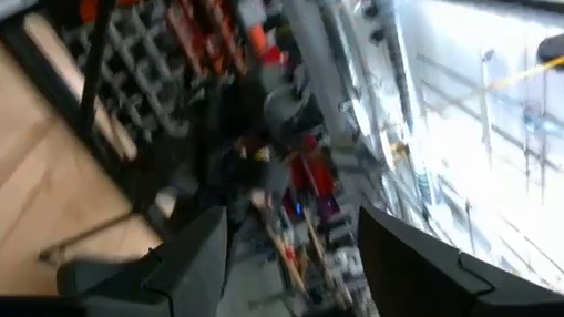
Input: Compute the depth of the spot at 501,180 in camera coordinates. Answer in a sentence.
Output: The range from the camera to the spot at 501,180 is 3.94 metres.
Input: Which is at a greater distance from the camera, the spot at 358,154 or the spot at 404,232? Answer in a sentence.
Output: Looking at the spot at 358,154 and the spot at 404,232, the one further back is the spot at 358,154.
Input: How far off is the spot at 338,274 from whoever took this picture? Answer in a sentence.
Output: As far as I can tell, the spot at 338,274 is 4.00 metres from the camera.
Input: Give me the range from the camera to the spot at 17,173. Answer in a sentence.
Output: The distance between the lens and the spot at 17,173 is 0.49 metres.
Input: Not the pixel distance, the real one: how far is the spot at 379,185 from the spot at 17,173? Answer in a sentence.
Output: The vector from the spot at 379,185 to the spot at 17,173 has a length of 5.29 metres.
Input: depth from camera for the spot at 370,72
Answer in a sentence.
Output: The camera is separated from the spot at 370,72 by 4.94 metres.
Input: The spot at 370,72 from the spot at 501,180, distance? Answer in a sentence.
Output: The 3D distance between the spot at 370,72 and the spot at 501,180 comes to 2.05 metres.
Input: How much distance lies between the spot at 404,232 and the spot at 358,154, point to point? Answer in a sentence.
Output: In the real scene, the spot at 404,232 and the spot at 358,154 are separated by 5.56 metres, point to point.
